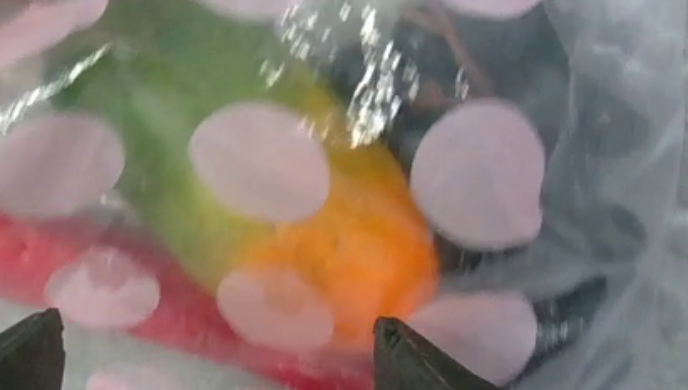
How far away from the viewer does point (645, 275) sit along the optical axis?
0.216 meters

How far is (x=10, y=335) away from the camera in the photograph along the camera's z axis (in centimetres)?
11.8

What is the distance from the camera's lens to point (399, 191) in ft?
0.497

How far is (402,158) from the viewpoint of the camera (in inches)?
5.94

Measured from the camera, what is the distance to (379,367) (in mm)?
139

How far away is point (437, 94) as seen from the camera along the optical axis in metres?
0.151

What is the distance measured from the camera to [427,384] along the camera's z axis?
106 mm
